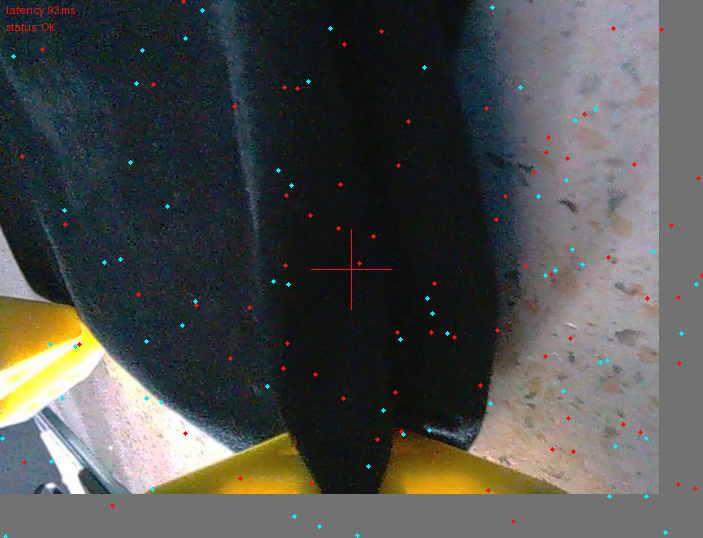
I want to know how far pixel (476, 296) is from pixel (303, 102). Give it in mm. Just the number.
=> 37
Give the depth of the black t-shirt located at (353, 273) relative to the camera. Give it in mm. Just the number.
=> 73
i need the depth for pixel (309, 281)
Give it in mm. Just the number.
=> 72
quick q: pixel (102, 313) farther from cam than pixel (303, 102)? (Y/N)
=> Y
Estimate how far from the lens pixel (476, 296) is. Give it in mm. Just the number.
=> 73
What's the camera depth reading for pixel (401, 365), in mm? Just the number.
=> 83
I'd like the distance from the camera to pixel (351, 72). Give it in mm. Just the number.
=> 68
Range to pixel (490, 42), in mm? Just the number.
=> 61
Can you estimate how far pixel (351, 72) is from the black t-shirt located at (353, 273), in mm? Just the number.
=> 28
